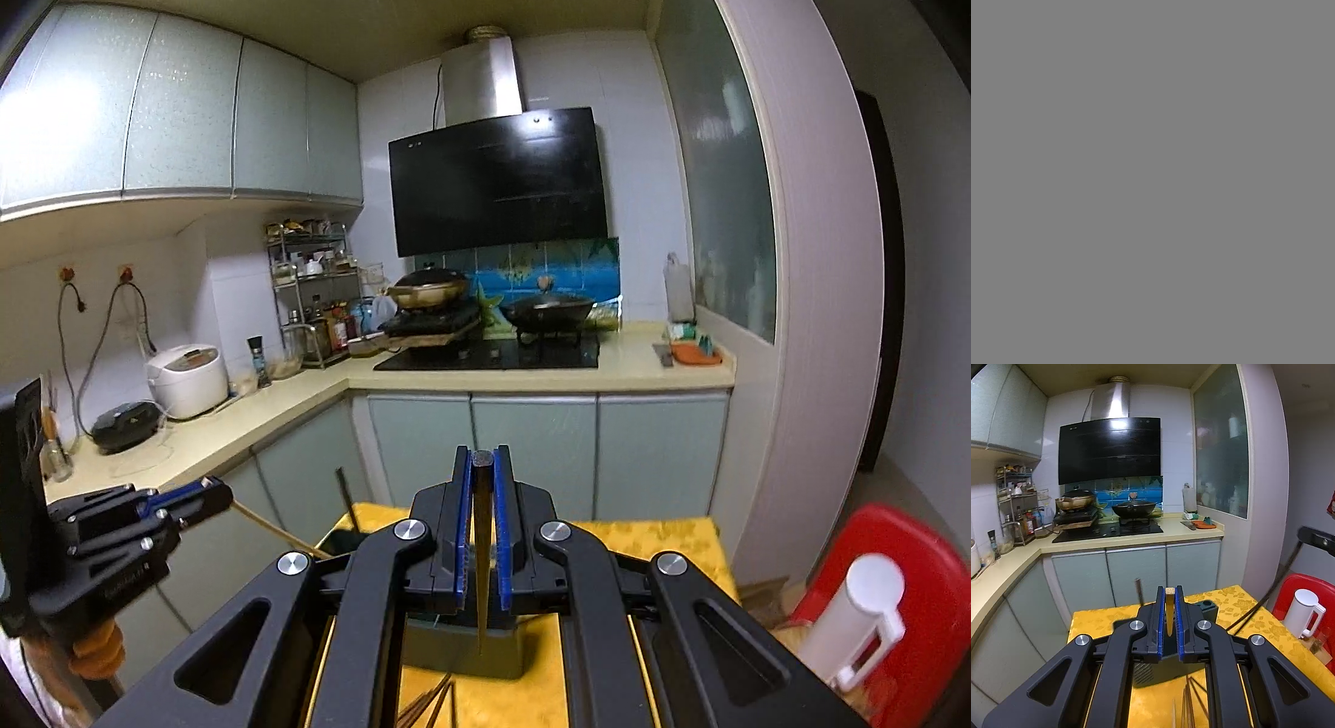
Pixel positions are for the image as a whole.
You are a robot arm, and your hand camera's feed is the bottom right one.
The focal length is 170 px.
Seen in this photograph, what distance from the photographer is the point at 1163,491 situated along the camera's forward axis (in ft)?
4.871

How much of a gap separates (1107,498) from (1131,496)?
0.332 meters

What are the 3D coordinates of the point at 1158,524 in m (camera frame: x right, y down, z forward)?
(0.041, -0.162, 1.305)

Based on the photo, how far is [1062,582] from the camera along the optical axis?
1019 mm

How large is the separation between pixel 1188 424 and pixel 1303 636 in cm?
181.3

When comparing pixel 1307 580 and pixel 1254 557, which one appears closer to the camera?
pixel 1307 580

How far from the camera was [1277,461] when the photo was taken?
69.0cm

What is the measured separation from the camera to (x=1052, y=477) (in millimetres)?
1273

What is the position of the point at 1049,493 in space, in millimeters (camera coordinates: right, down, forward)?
(-947, -476, 1310)

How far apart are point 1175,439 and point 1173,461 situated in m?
0.215

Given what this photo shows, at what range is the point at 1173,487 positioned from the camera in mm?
1485

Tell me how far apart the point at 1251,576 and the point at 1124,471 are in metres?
1.172

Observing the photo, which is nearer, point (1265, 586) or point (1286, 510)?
point (1286, 510)

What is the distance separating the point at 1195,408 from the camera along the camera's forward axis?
3.932 feet

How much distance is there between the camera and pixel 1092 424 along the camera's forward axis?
1.077 m

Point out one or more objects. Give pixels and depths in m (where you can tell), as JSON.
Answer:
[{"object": "light wooden chopstick", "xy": [1168, 610]}, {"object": "white kettle", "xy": [1300, 613], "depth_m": 0.503}, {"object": "bench", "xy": [1265, 621], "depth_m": 0.435}, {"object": "dark utensil holder", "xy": [1206, 608]}]

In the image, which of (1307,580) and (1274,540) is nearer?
(1307,580)

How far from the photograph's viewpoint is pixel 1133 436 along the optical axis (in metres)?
1.171
